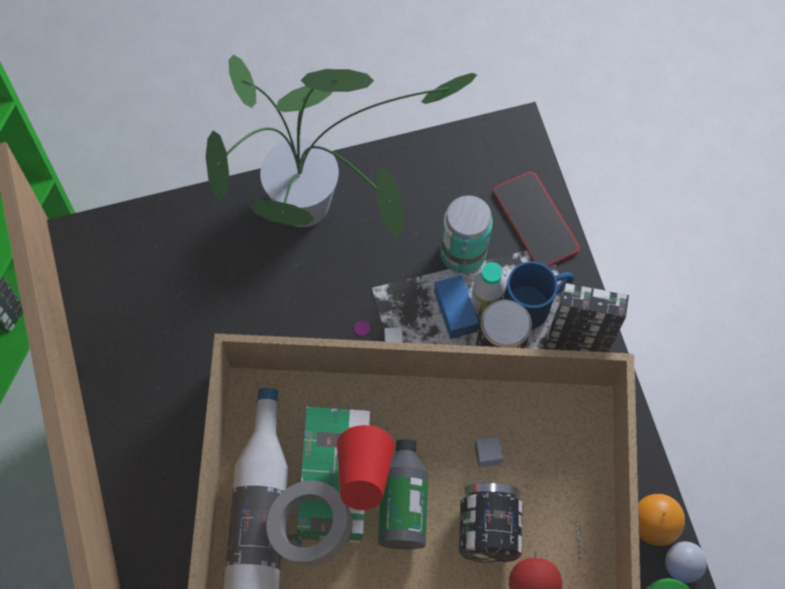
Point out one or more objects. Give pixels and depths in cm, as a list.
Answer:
- cube (488, 452): 186.4 cm
- bottle (404, 501): 180.2 cm

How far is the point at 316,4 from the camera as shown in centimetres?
320.9

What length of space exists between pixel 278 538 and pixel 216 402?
0.699 feet

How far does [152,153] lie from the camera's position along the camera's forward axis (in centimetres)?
304.6

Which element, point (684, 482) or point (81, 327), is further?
point (684, 482)

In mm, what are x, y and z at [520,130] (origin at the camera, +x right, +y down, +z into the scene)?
(209, -268, 2108)

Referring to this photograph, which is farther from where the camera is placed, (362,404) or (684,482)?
(684,482)

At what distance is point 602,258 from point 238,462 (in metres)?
1.367

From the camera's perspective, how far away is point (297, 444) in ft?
6.235

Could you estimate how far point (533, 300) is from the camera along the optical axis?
1990 mm

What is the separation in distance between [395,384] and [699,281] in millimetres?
1231

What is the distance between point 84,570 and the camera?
159.9 cm

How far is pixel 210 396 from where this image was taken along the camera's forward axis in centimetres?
180.5

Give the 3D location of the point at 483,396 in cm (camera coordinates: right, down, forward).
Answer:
(13.7, 15.4, 193.2)

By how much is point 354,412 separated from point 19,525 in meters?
1.170

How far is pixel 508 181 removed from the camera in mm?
2062

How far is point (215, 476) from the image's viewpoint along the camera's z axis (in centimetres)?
183.5

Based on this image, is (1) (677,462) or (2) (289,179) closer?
(2) (289,179)
